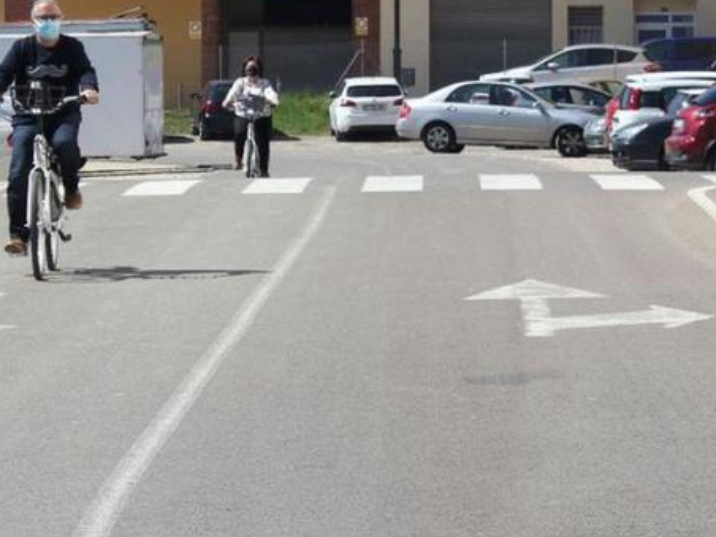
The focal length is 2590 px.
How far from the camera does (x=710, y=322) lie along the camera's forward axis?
1369 cm

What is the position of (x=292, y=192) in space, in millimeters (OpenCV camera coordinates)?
(-626, -725, 24760)

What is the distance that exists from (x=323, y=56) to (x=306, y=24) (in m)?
0.97

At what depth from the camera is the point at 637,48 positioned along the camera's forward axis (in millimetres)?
60704

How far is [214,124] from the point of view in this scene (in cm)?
5514

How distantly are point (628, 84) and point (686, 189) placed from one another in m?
13.8

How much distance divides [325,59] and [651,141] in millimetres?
36570

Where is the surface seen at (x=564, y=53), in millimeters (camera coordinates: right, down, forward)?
(4661, -4882, 59318)

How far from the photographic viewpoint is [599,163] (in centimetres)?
3958

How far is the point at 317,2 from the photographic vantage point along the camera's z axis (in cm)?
6999

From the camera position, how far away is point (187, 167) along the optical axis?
4026 centimetres

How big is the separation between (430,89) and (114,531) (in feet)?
196

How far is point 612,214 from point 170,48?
48941 millimetres

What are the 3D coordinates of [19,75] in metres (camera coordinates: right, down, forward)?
(-2.20, -1.26, 16.78)

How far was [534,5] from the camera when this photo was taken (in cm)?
6839

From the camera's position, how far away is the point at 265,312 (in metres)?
14.3

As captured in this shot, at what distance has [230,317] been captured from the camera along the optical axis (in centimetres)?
1410

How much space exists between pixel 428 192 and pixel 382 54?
4398 cm
